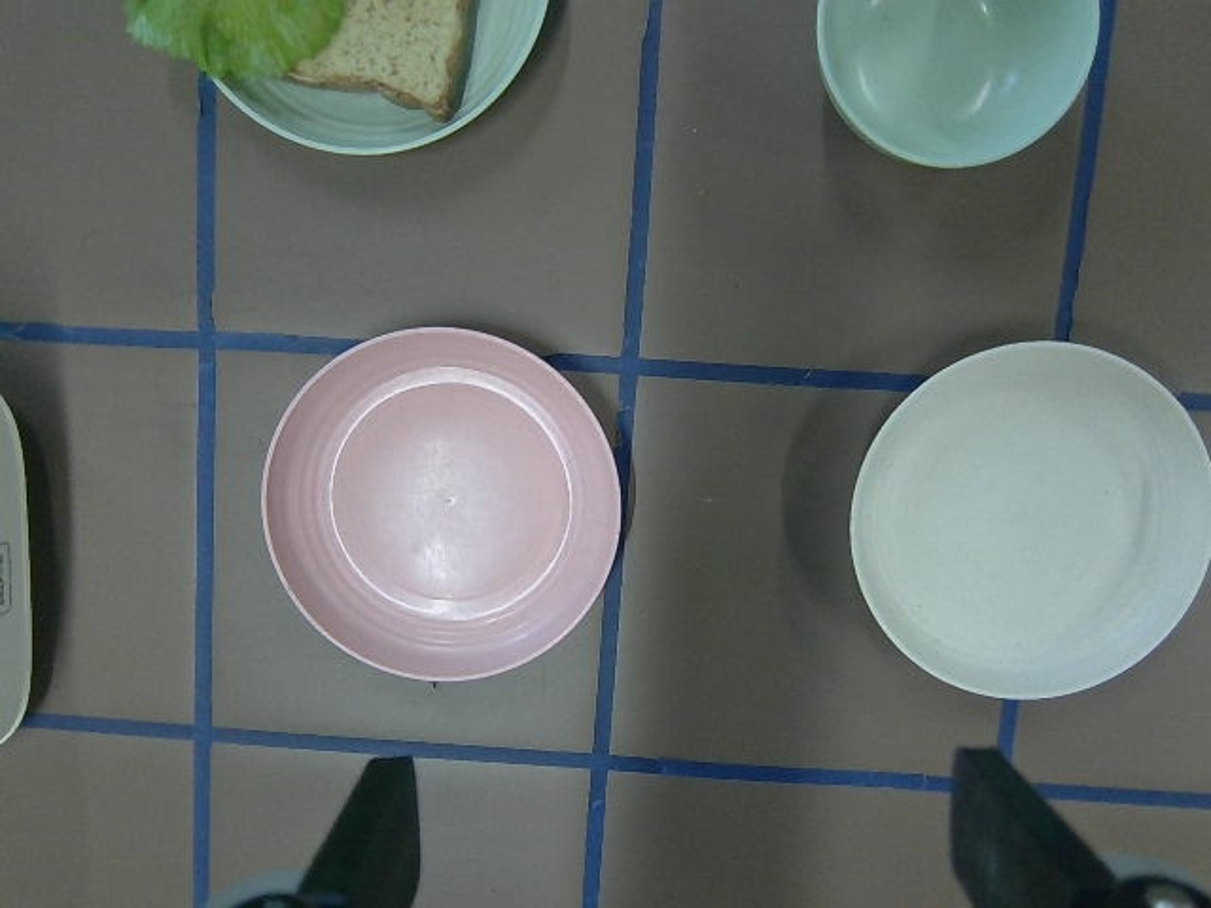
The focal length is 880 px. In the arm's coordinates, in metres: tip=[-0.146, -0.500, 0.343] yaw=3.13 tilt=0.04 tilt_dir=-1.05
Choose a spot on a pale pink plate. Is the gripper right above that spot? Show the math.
Pale pink plate: at (449, 504)
Where the gripper would land: (647, 504)
Gap right in the picture ≈ -0.116 m
Gap up in the picture ≈ 0.003 m
Picture right, in the arm's axes = (cos(yaw), sin(yaw)) = (cos(3.13), sin(3.13)) = (-1.000, 0.012)
Picture up, in the arm's axes = (-sin(yaw), cos(yaw)) = (-0.012, -1.000)
Move = gap right × picture right + gap up × picture up = -0.116 × (-1.000, 0.012) + 0.003 × (-0.012, -1.000) = (0.116, -0.004) m
New position = tip + move = (-0.146, -0.500) + (0.116, -0.004) = (-0.030, -0.504) m
Distance to move = √(0.116² + (-0.004)²) = 0.116 m
Lined up (within 0.02 m)? 0.116 ≥ 0.02, so no
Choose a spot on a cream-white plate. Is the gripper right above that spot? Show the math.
Cream-white plate: at (1034, 521)
Where the gripper would land: (647, 504)
Gap right in the picture ≈ 0.221 m
Gap up in the picture ≈ -0.011 m
Picture right, in the arm's axes = (cos(yaw), sin(yaw)) = (cos(3.13), sin(3.13)) = (-1.000, 0.012)
Picture up, in the arm's axes = (-sin(yaw), cos(yaw)) = (-0.012, -1.000)
Move = gap right × picture right + gap up × picture up = 0.221 × (-1.000, 0.012) + (-0.011) × (-0.012, -1.000) = (-0.221, 0.014) m
New position = tip + move = (-0.146, -0.500) + (-0.221, 0.014) = (-0.367, -0.486) m
Distance to move = √((-0.221)² + 0.014²) = 0.221 m
Lined up (within 0.02 m)? 0.221 ≥ 0.02, so no
